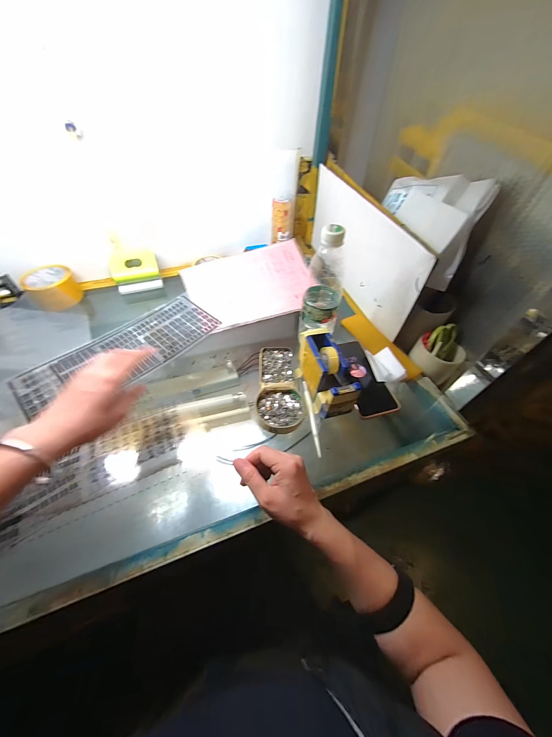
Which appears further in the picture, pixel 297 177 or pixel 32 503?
pixel 297 177

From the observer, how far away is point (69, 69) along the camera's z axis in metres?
0.523

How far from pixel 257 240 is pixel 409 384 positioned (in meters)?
0.570

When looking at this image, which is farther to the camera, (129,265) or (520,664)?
(520,664)

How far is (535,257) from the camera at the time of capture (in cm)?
37.8

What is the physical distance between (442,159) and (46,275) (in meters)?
0.866

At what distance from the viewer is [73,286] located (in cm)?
59.8

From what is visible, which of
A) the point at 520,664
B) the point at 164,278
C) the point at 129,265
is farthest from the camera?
the point at 520,664

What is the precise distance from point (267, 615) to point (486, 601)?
2.758 ft

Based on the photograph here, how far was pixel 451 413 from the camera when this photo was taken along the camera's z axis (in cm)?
45.7

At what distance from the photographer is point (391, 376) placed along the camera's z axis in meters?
0.473

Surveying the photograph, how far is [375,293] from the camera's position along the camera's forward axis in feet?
1.836

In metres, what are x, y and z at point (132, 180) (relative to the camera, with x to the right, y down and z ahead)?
(-0.389, -0.509, 0.708)

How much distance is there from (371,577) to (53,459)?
34.8 cm

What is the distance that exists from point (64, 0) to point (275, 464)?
869 millimetres

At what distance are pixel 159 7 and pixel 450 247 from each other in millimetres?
735

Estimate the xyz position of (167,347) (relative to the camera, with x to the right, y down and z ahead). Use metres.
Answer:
(-0.218, -0.042, 0.523)

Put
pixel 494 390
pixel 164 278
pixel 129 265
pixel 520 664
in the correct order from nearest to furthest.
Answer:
pixel 494 390, pixel 129 265, pixel 164 278, pixel 520 664

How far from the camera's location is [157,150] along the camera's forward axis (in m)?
0.673

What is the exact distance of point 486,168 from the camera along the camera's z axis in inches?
16.87

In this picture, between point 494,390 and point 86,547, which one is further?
point 86,547

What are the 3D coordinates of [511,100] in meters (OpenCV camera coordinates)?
(0.344, -0.391, 0.381)

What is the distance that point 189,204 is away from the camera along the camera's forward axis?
761 millimetres
